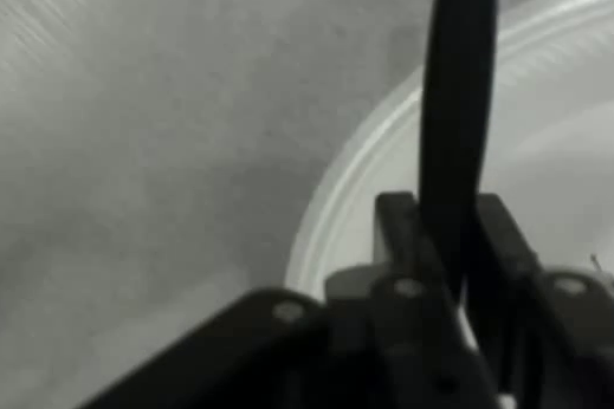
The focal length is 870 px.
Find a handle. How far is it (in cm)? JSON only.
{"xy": [457, 56], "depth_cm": 13.8}
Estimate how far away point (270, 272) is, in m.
0.273
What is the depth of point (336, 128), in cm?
25.5
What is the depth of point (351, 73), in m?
0.249
